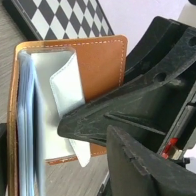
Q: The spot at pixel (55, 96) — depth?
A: 18.7 centimeters
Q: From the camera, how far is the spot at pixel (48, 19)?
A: 44.9 centimeters
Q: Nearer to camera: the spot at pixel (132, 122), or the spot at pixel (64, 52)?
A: The spot at pixel (64, 52)
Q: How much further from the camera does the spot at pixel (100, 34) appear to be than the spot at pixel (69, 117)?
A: 46.4 centimeters
